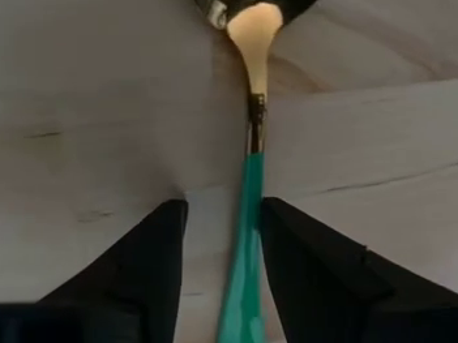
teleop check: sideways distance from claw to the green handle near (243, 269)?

The lateral offset of the green handle near (243, 269) from the gripper fingertips is 0.4cm to the right.

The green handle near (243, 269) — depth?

Seen from the camera, the green handle near (243, 269) lies at a depth of 10.2cm.

